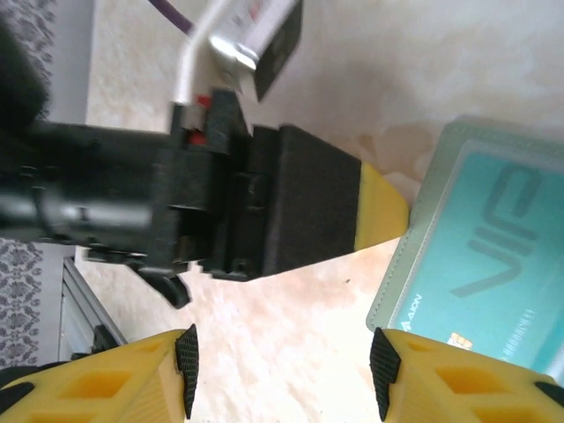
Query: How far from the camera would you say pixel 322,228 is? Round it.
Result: Looking through the camera, pixel 322,228 is about 0.13 metres away.
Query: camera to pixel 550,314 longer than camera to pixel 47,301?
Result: no
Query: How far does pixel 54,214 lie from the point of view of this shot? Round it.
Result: The distance between the lens and pixel 54,214 is 0.14 metres.
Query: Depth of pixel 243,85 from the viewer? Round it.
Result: The z-distance from the camera to pixel 243,85 is 0.16 metres.
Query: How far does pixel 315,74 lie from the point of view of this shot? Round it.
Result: The estimated depth of pixel 315,74 from the camera is 0.20 metres.
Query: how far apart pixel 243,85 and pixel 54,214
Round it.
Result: The 3D distance between pixel 243,85 and pixel 54,214 comes to 0.10 metres.
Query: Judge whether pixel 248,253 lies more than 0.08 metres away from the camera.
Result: yes
